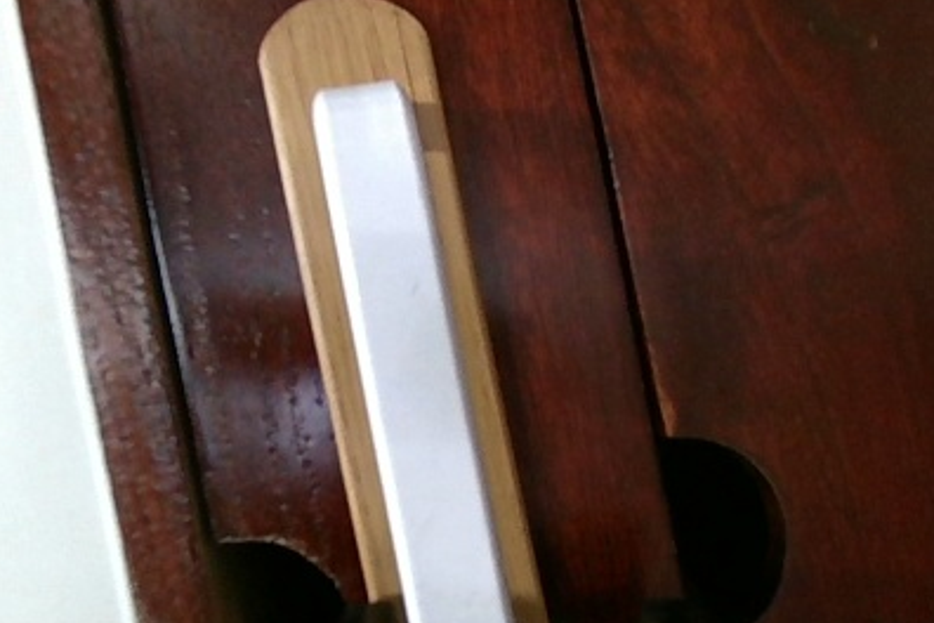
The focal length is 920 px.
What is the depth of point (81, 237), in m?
0.152
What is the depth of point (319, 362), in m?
0.155
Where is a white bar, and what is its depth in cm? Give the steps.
Position in the image: (458, 612)
Edge pixels: (383, 485), (480, 466)
Span in the image = sqrt((480 - 383)^2 + (485 - 466)^2) = 99 px
True span: about 1.4 cm
Depth = focal length * true span / span in the image = 920 * 1.4 / 99 = 13.0 cm
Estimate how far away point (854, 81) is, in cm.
17.5
